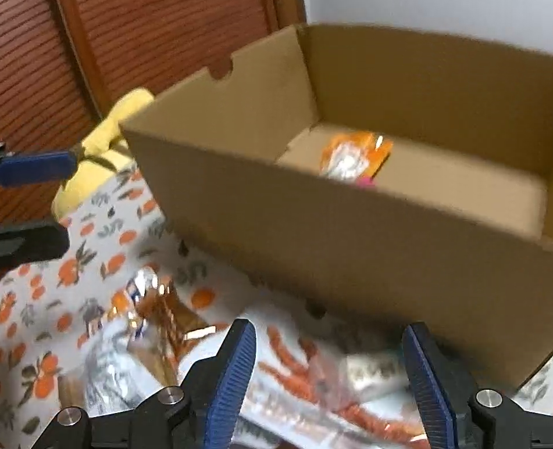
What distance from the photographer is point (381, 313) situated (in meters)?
0.191

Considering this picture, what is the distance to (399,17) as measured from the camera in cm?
171.7

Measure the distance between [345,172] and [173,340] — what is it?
19.9 centimetres

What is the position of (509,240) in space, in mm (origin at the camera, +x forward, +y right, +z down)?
(101, 77, 5)

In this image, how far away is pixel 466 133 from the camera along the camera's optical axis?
310 mm

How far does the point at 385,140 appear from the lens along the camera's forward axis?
0.339 meters

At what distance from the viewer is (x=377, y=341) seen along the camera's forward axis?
211mm

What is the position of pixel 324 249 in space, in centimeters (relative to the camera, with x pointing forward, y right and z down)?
(17.8, 2.4, 1.2)

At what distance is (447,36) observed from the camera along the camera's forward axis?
26.3 centimetres

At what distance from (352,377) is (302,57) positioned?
1.108 ft

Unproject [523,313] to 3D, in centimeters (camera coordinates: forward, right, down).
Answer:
(11.7, 9.9, 3.6)

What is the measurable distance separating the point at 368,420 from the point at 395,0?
6.952ft

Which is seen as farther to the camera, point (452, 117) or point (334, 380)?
point (452, 117)

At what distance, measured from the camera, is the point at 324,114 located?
413 millimetres

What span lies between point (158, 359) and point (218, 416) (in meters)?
0.163

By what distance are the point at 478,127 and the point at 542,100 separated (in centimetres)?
7.3

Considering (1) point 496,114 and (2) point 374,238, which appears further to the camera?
(1) point 496,114

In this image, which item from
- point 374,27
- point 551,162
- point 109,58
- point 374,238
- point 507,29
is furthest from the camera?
point 507,29

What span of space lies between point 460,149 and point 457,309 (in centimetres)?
23.8

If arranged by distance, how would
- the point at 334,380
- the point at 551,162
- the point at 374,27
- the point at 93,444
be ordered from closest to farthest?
the point at 93,444, the point at 334,380, the point at 551,162, the point at 374,27

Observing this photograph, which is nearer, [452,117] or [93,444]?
[93,444]

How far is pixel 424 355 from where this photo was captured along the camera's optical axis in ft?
0.304

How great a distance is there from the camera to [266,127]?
36.3 centimetres
